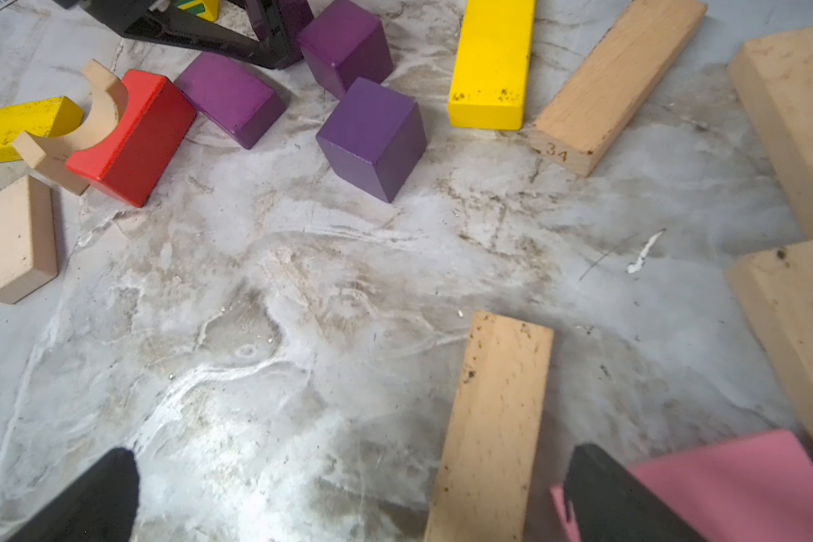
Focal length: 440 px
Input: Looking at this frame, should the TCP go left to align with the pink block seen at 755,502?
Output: nope
